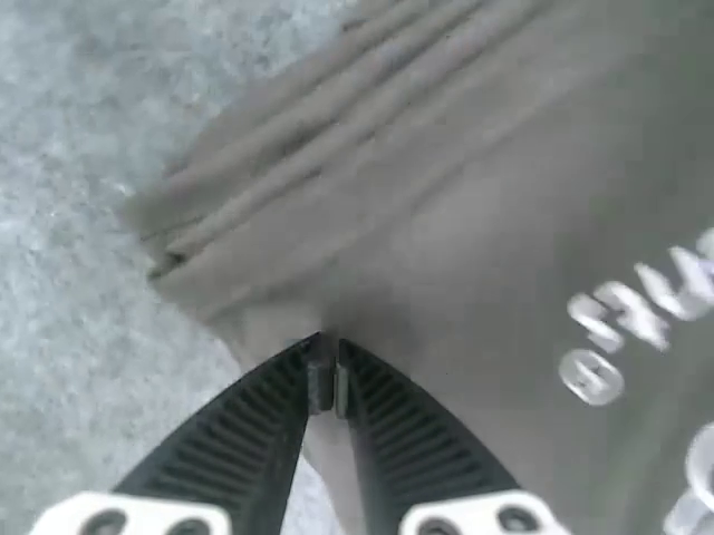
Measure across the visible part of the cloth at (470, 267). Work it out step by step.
Physical size: about 13.5 cm
Opposite edges: (156, 267), (669, 267)
Size in the image = 669 - 156 = 513 px
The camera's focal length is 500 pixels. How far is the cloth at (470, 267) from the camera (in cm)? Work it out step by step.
Distance from the camera = focal length * physical size / size in the image = 500 * 13.5 / 513 = 13.2 cm
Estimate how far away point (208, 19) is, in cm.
11.7
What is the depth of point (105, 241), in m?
0.137
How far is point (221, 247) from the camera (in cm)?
13.0
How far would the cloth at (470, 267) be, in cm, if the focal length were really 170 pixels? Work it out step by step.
Distance from the camera = focal length * physical size / size in the image = 170 * 13.5 / 513 = 4.5 cm
